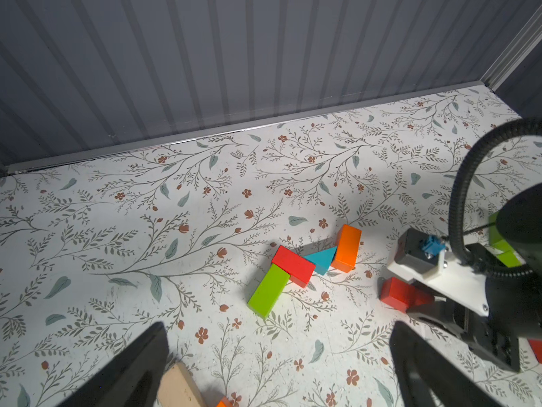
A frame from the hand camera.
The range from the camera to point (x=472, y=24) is 49.9 centimetres.
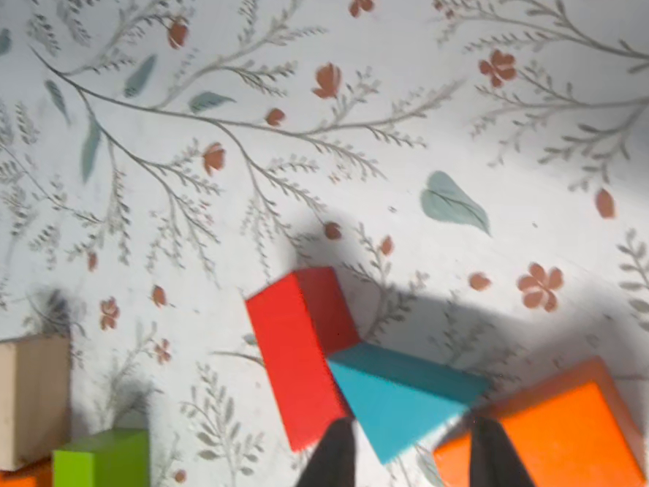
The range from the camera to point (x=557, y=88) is 16.8 centimetres.
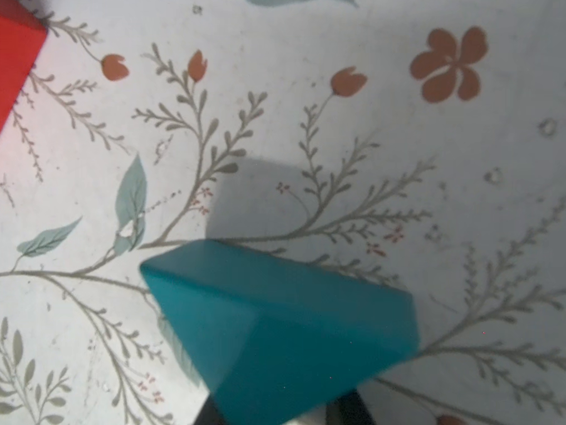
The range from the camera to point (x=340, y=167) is 9.3 centimetres.
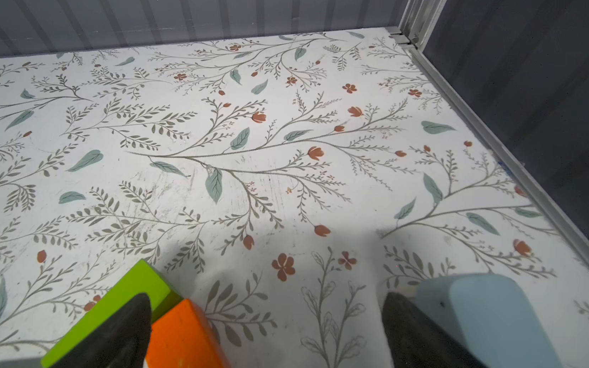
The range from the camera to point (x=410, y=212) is 21.0 centimetres.
